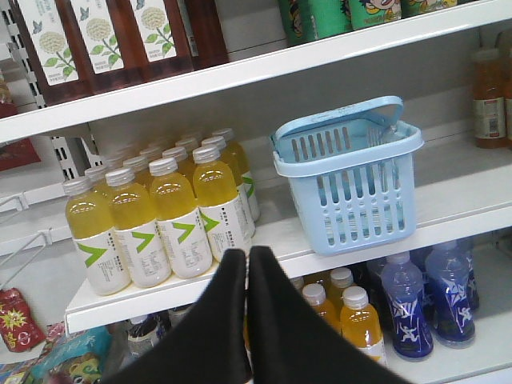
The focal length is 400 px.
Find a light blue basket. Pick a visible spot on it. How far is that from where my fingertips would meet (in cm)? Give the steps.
Where the fingertips would meet: at (247, 276), depth ~ 12.0 cm
Light blue basket: at (344, 158), depth ~ 50.1 cm
Forward = object depth - fingertip depth = 50.1 - 12.0 = 38.1 cm
Right of the fingertips ~ 12.3 cm
Down from the fingertips ~ -5.4 cm
Total distance = sqrt(forward**2 + right**2 + down**2) = sqrt(38.1**2 + 12.3**2 + (-5.4)**2) = 40.4 cm
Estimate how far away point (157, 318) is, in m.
0.749
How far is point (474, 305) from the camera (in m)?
0.806
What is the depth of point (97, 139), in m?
0.881
